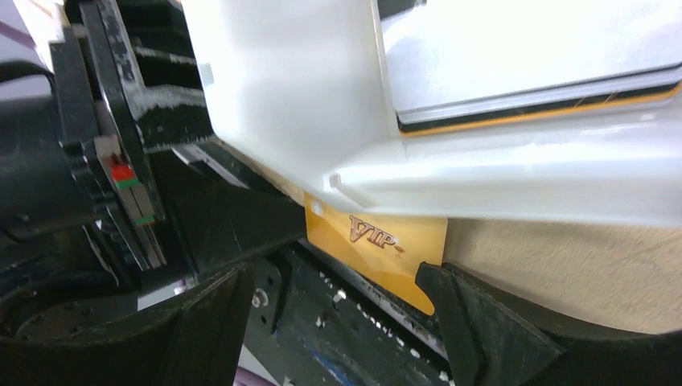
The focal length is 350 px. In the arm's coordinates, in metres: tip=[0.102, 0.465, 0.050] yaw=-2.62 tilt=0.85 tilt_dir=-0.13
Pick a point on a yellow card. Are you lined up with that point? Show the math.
Yellow card: at (382, 244)
Spot straight below the gripper: (386, 258)
Gap right in the picture: about -0.003 m
Gap up in the picture: about 0.006 m
Picture right, in the arm's axes = (cos(yaw), sin(yaw)) = (cos(-2.62), sin(-2.62)) = (-0.867, -0.498)
Picture up, in the arm's axes = (-sin(yaw), cos(yaw)) = (0.498, -0.867)
Move = gap right * picture right + gap up * picture up = -0.003 * (-0.867, -0.498) + 0.006 * (0.498, -0.867) = (0.006, -0.004) m
Goal = tip + move = (0.102, 0.465) + (0.006, -0.004) = (0.108, 0.461) m
Distance to move = sqrt(0.006^2 + (-0.004)^2) = 0.007 m
Lined up (within 0.02 m)? 0.007 < 0.02, so yes
